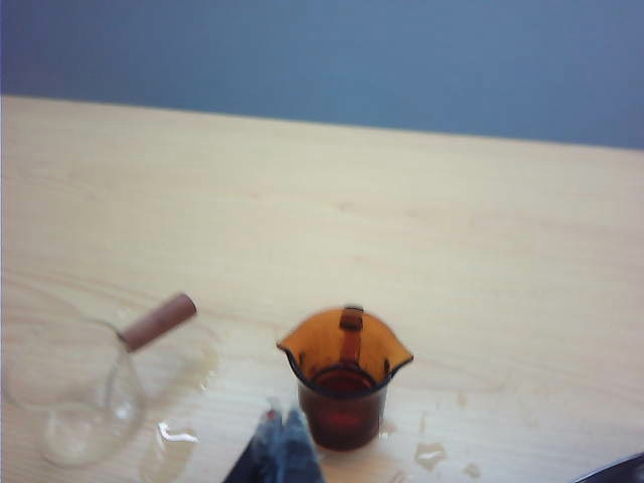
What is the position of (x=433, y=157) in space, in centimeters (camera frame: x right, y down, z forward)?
(12.6, -9.9, 54.7)

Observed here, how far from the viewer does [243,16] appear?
55.7 centimetres

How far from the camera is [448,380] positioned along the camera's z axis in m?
0.30

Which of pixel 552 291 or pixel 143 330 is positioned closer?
pixel 143 330

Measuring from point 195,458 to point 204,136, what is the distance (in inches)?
16.88

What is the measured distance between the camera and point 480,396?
288mm

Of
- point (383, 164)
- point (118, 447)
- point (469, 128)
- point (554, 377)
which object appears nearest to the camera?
point (118, 447)

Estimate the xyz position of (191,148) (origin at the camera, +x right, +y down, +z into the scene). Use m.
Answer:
(-0.167, -0.113, 0.563)

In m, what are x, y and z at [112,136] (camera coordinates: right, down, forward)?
(-0.276, -0.133, 0.589)

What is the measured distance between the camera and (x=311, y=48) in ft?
1.85

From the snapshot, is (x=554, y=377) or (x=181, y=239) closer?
(x=554, y=377)

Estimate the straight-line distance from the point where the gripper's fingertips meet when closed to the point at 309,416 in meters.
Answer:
0.17

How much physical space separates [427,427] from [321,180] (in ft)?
0.98

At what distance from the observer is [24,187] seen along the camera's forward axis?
487mm

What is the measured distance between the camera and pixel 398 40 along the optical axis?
0.54m

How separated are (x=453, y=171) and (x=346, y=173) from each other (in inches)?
4.77

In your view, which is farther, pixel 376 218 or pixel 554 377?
pixel 376 218

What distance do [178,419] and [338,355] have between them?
10.3 cm

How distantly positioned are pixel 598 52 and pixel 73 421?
0.59m

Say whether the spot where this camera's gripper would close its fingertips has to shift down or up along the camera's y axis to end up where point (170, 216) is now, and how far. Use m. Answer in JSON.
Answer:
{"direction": "up", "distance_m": 0.060}

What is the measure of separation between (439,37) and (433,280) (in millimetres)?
306

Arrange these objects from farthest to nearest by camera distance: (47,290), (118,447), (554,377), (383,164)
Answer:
(383,164), (47,290), (554,377), (118,447)

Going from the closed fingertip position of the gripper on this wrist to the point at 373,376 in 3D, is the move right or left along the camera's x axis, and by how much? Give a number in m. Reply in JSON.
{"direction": "right", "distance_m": 0.036}

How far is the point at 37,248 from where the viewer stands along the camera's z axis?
40.6cm

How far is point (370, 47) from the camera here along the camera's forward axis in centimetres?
54.7

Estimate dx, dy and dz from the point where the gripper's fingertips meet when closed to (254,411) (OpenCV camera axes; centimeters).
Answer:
(-3.6, 6.7, 18.4)

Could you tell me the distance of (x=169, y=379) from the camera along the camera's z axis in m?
0.30
